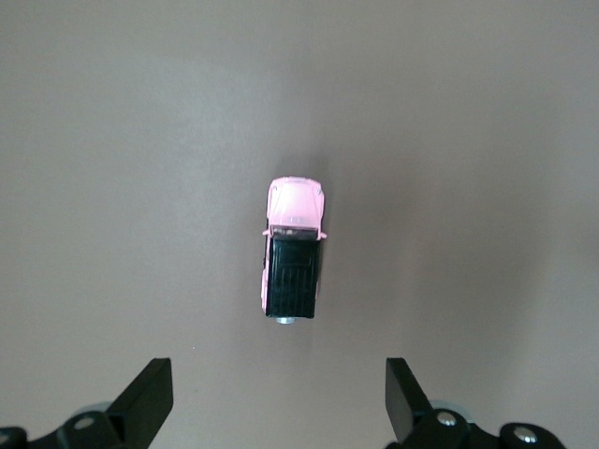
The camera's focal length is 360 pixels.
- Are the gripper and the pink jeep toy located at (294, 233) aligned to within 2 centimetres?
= No.
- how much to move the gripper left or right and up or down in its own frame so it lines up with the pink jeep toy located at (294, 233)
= 0.3 centimetres right and 4.5 centimetres up.
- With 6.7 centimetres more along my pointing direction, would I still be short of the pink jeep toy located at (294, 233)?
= Yes.
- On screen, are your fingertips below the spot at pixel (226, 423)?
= No.
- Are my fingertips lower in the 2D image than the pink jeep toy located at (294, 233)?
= Yes.
